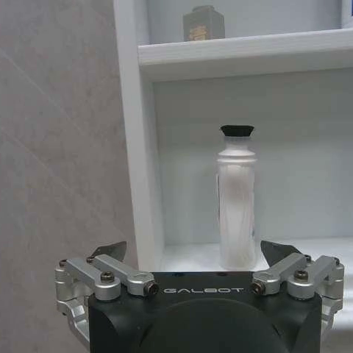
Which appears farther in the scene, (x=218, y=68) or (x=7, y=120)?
(x=7, y=120)

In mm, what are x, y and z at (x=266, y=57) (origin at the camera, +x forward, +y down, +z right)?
(258, -107, 81)

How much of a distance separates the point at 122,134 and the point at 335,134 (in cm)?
25.9

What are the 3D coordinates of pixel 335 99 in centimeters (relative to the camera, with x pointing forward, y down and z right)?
(33.6, -9.1, 18.7)

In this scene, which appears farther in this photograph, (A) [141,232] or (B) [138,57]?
(A) [141,232]

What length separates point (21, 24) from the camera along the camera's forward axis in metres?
0.354

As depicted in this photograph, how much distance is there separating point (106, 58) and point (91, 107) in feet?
0.205

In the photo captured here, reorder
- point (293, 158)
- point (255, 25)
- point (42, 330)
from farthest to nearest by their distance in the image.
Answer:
point (42, 330) > point (293, 158) > point (255, 25)

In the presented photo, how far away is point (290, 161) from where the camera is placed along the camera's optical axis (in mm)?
350

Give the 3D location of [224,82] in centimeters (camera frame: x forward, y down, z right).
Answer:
(33.9, -11.0, 5.7)

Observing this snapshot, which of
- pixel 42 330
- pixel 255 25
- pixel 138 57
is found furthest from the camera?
pixel 42 330

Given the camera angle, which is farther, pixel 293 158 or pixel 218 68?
pixel 293 158

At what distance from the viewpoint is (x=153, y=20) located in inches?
13.19

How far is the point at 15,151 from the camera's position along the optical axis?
37.9cm

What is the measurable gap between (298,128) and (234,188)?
0.420 ft

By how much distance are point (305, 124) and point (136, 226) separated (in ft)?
0.756

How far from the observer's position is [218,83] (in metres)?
0.340

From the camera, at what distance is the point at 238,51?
250 mm

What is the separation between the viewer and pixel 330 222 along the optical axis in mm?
357

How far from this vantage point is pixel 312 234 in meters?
0.361

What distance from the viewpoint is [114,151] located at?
1.209 ft

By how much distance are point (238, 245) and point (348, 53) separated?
0.678ft

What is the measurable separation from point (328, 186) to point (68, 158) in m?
0.330
